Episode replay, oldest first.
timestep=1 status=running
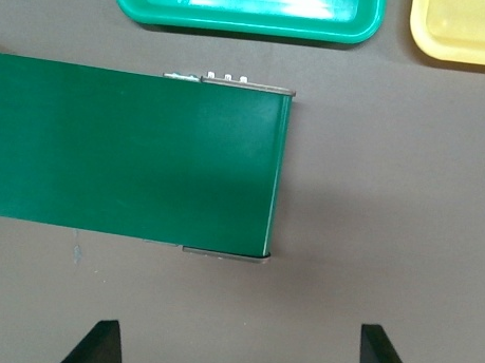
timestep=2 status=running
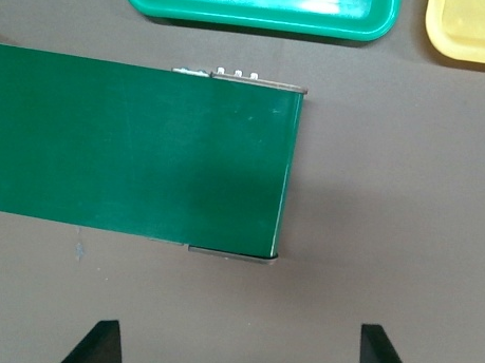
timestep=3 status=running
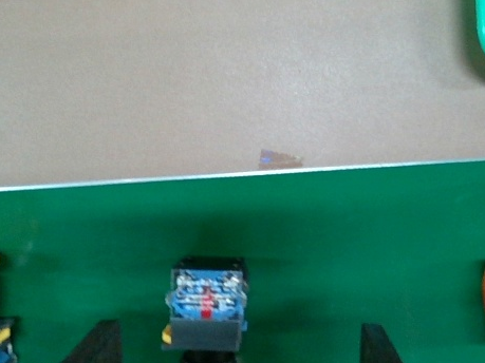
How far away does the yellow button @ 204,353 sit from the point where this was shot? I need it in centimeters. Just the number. 18.8
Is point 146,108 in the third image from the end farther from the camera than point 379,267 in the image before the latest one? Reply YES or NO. NO
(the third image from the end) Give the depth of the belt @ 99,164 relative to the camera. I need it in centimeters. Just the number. 37.4
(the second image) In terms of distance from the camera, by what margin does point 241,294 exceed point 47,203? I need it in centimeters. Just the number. 7.8
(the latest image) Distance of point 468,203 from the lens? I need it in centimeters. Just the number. 19.7
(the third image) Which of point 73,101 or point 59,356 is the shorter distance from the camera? point 59,356
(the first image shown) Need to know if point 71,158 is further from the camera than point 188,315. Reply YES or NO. NO
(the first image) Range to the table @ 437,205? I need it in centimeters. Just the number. 41.8
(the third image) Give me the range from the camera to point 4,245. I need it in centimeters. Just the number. 21.5
